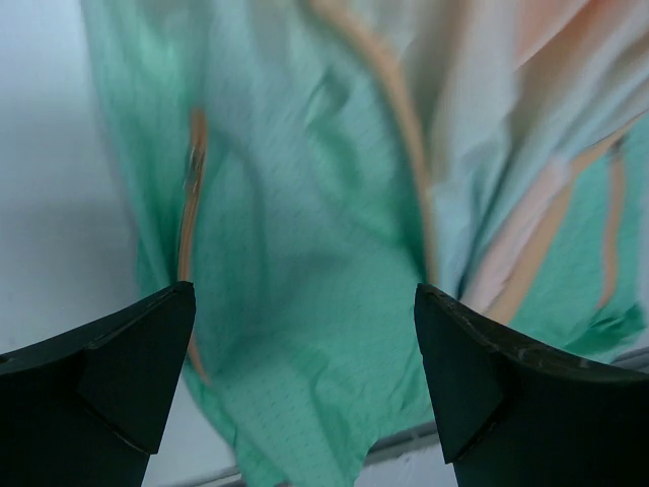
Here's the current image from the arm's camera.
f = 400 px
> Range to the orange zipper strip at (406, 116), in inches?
8.6 inches.
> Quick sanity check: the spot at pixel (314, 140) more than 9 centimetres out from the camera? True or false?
True.
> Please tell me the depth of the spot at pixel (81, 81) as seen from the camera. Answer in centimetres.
16.5 centimetres.
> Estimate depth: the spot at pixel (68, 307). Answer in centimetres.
20.2 centimetres.
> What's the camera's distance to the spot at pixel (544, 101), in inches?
9.2 inches.
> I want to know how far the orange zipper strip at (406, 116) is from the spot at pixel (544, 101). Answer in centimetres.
8.9 centimetres.
